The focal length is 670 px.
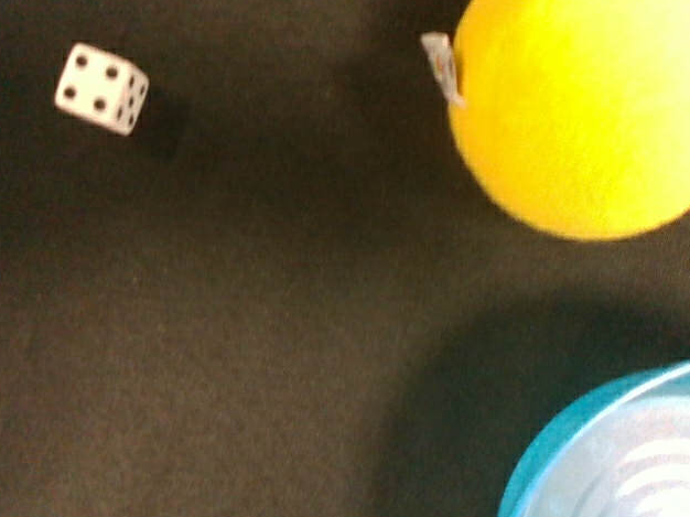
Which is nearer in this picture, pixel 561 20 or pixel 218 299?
pixel 561 20

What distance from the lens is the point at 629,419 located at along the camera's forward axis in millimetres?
180

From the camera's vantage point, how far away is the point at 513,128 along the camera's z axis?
0.13 meters

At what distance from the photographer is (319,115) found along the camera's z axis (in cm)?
18.4

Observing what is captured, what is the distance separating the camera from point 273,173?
18.5 cm

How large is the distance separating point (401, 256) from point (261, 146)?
1.93 inches

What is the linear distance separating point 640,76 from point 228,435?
134mm

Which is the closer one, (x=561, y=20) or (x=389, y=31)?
(x=561, y=20)

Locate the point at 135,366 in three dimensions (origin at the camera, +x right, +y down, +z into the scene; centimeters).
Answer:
(-5.8, 3.0, 18.6)

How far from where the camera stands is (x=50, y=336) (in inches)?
7.34

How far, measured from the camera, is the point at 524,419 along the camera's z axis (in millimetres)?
183

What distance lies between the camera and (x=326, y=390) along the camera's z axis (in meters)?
0.18

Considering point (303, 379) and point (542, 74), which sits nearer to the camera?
point (542, 74)

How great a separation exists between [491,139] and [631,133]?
27 mm

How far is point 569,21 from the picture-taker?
0.12m

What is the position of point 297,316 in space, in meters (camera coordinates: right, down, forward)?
(-0.013, 0.016, 0.184)

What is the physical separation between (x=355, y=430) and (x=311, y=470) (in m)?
0.02

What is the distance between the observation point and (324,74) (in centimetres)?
18.4

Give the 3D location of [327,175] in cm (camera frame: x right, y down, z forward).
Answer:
(-0.5, -2.3, 18.4)

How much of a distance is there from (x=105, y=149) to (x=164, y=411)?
0.07 m

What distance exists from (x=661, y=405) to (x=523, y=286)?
4.8 cm
